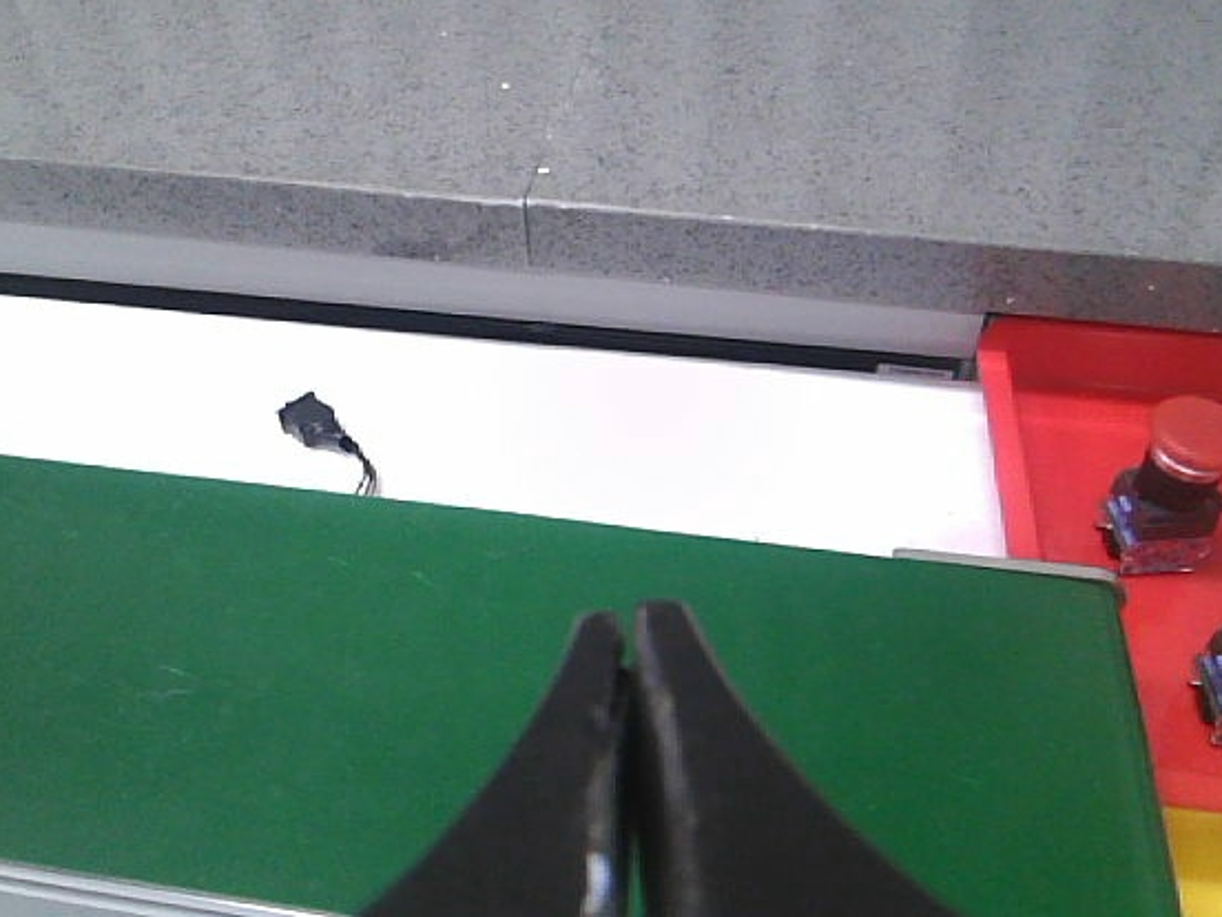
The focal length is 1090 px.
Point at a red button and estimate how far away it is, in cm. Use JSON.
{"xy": [1200, 441], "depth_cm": 42.4}
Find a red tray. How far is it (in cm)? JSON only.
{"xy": [1074, 388], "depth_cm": 54.2}
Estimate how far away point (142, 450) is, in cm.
52.8
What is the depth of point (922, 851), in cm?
31.8
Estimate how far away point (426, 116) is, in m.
0.568
